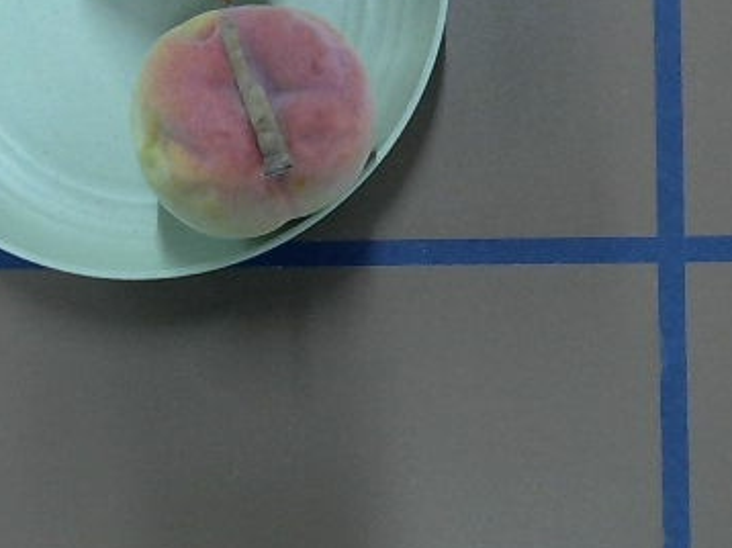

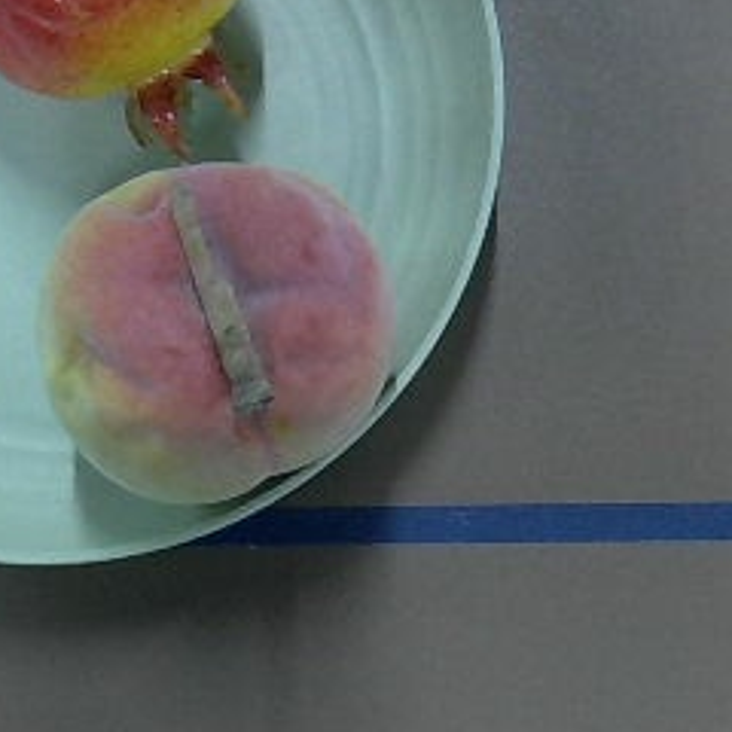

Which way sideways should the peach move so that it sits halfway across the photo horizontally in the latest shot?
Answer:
right
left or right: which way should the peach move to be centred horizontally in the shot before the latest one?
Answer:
right
